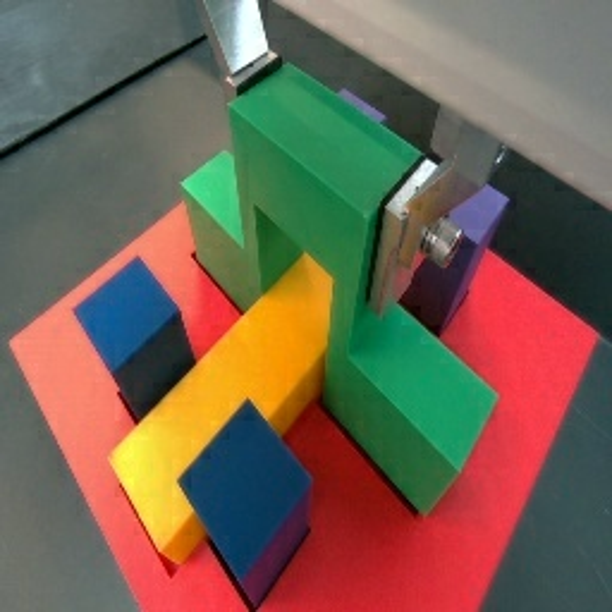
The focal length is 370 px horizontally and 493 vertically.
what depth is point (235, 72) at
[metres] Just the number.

0.132

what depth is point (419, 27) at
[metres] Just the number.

0.070

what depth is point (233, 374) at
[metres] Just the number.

0.161

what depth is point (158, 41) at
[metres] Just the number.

0.419

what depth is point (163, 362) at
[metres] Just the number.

0.153

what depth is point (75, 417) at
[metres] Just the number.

0.181

